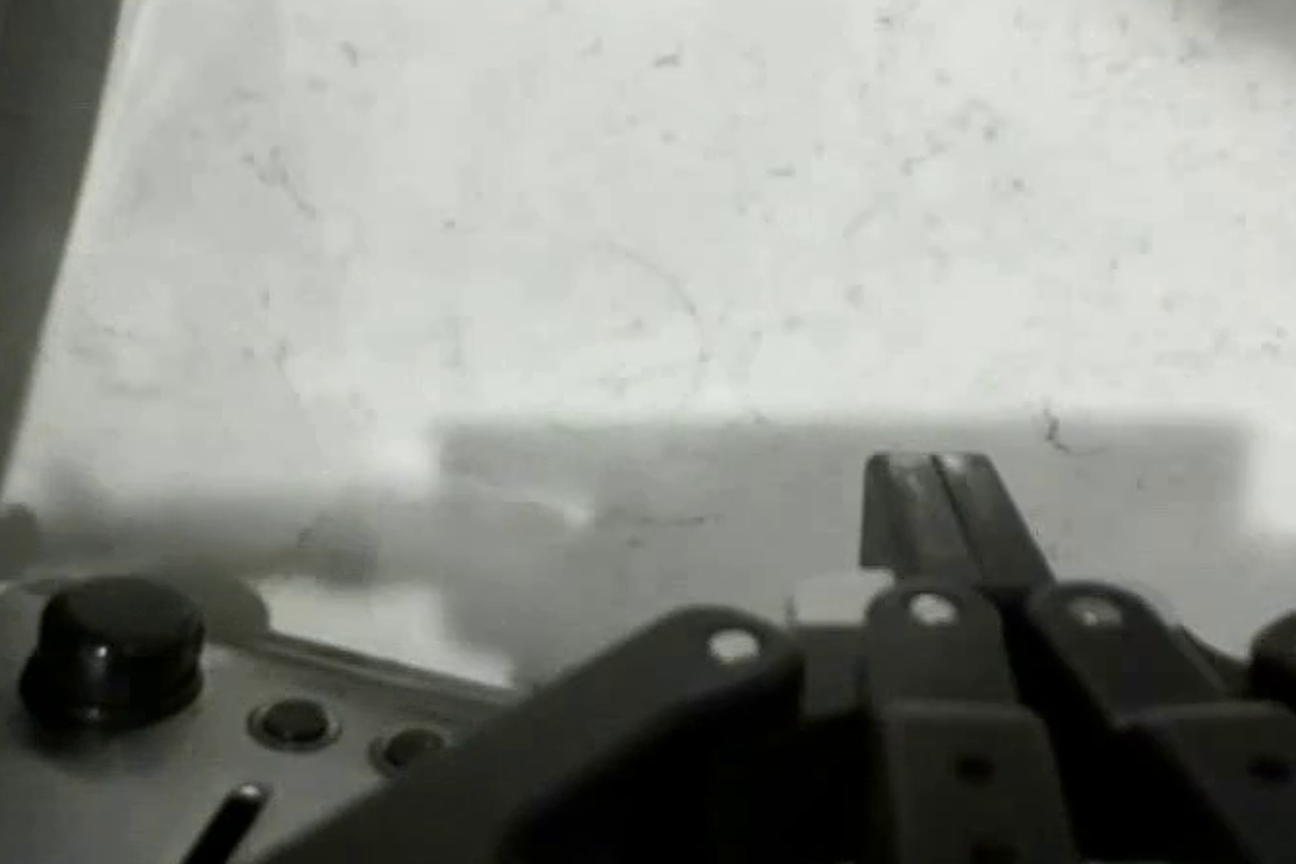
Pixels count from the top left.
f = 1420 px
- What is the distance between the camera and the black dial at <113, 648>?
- approximately 9.3 in
